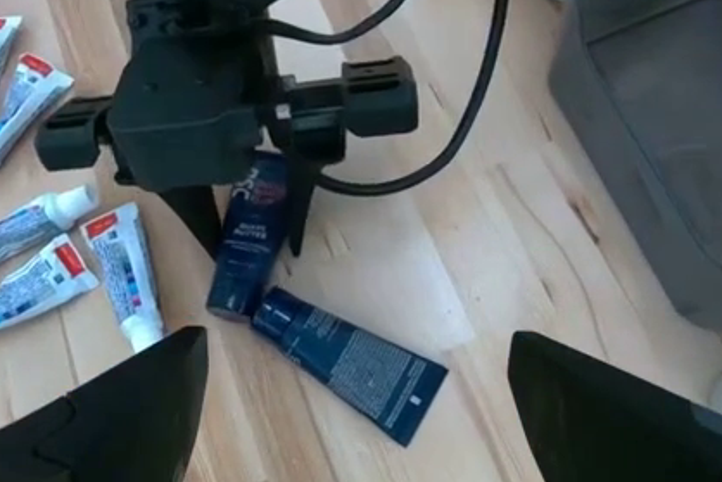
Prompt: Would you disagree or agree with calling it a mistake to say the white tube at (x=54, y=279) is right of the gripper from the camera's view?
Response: Agree.

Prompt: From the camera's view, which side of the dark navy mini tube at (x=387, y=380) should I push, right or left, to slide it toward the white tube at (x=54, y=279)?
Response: Right.

